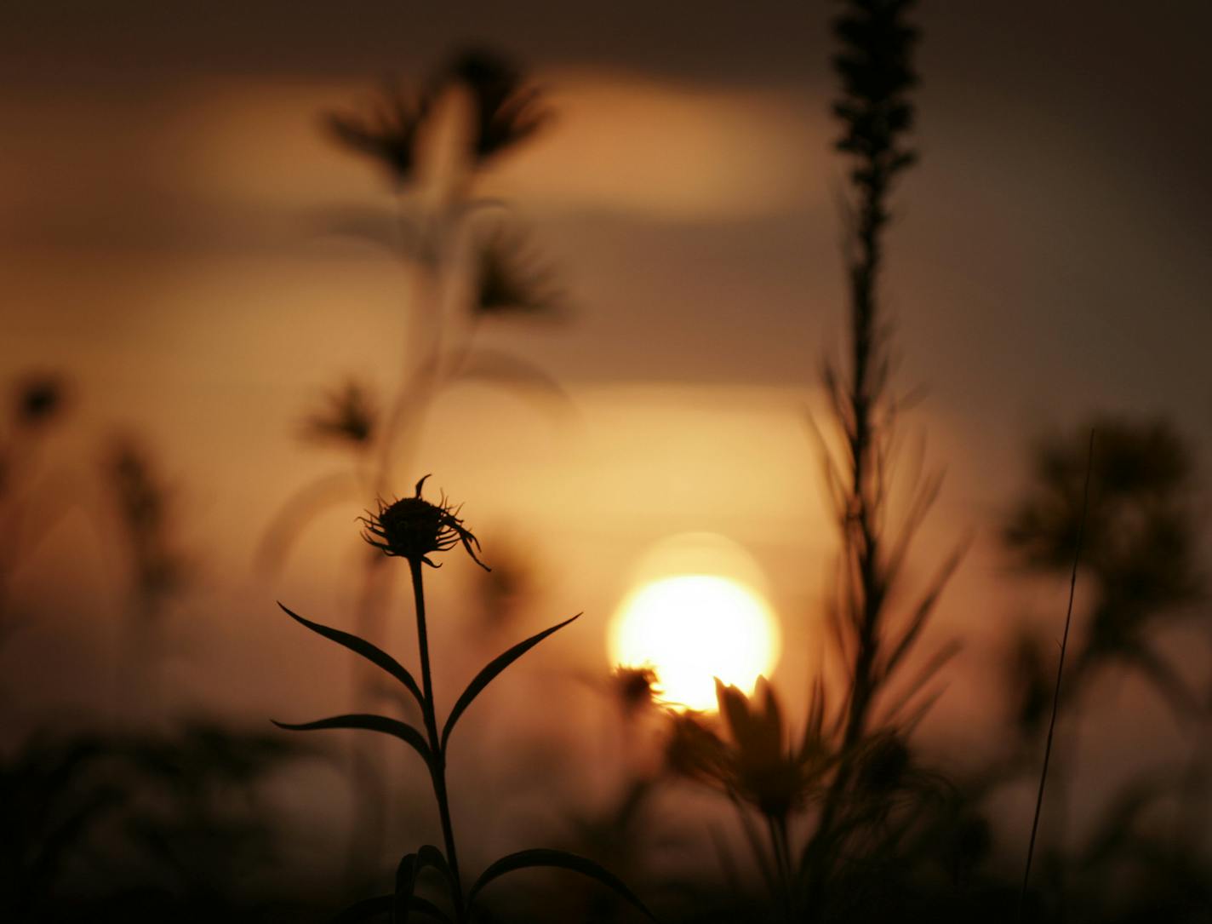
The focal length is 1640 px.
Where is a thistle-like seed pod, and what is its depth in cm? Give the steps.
Pixel: (420, 529)
Opposite edges: (362, 519), (479, 541)
Apparent size = sqrt((479 - 362)^2 + (541 - 519)^2) = 119 px
Real size ≈ 2.8 cm
Distance from the camera = focal length * real size / apparent size = 1640 * 2.8 / 119 = 38.6 cm
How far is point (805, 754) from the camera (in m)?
0.35
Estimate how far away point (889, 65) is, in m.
0.40
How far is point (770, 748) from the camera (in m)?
0.35
